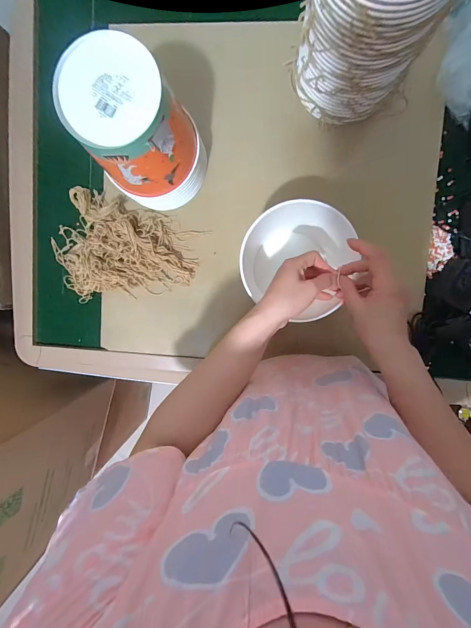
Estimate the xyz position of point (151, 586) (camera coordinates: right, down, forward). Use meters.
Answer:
(-0.051, 0.164, 0.175)

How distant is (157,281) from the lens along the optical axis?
551 millimetres

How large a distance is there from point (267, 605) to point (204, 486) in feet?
0.280

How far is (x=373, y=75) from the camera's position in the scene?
1.265ft

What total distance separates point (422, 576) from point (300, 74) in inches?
24.05

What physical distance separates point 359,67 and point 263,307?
33.6 cm

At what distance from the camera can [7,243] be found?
58.3 cm

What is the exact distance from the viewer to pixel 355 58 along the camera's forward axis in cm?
36.2

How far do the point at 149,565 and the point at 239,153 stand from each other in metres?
0.547

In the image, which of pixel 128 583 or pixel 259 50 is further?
pixel 259 50

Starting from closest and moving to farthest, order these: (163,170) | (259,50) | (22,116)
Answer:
(163,170) < (259,50) < (22,116)

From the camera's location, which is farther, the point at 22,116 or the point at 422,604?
the point at 22,116

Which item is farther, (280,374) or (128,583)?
(280,374)

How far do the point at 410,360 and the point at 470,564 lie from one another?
0.183 metres

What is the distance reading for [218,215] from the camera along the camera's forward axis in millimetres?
529

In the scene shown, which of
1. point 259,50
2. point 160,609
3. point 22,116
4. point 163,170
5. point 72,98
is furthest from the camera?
point 22,116

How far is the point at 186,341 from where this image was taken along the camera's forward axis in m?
0.565

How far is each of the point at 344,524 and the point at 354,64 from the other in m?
0.504

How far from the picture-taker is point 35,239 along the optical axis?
57.0cm

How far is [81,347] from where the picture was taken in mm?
596

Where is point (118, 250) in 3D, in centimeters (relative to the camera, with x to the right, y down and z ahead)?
(-21.0, -11.5, 52.0)

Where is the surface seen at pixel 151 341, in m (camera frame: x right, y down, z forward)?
(-0.166, 0.054, 0.576)

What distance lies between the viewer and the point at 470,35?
45.6 centimetres
